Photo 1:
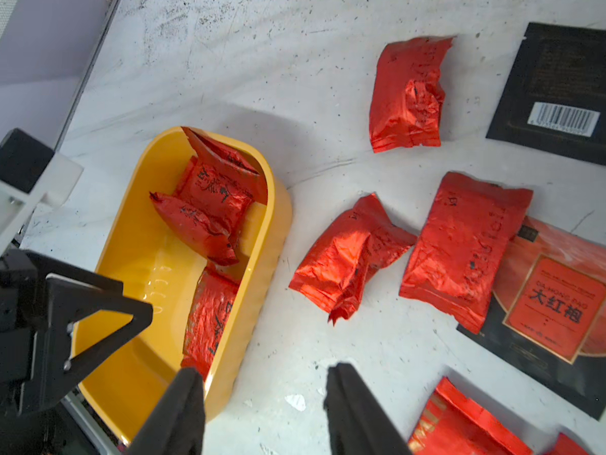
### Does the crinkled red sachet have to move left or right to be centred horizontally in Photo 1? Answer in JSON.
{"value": "left"}

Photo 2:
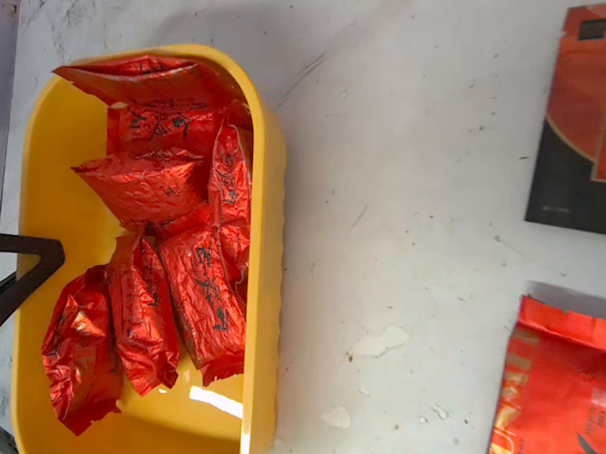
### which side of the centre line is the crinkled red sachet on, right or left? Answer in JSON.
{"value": "left"}

